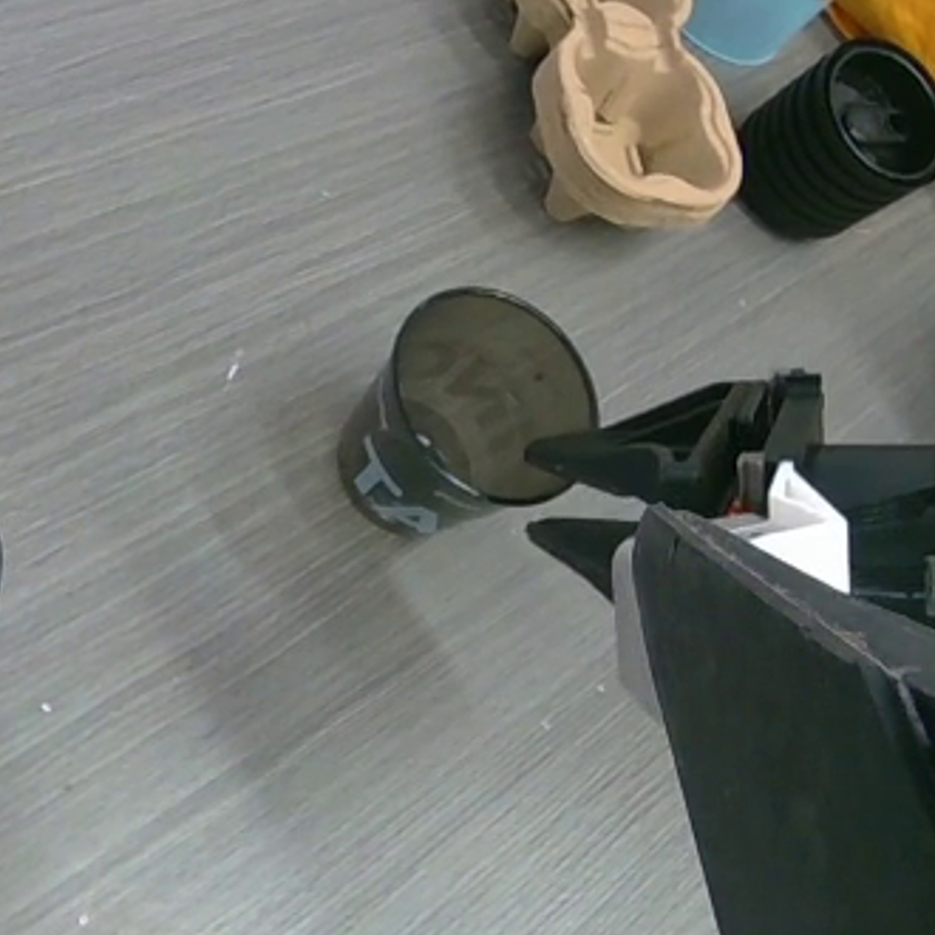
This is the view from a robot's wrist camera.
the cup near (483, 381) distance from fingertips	335 mm.
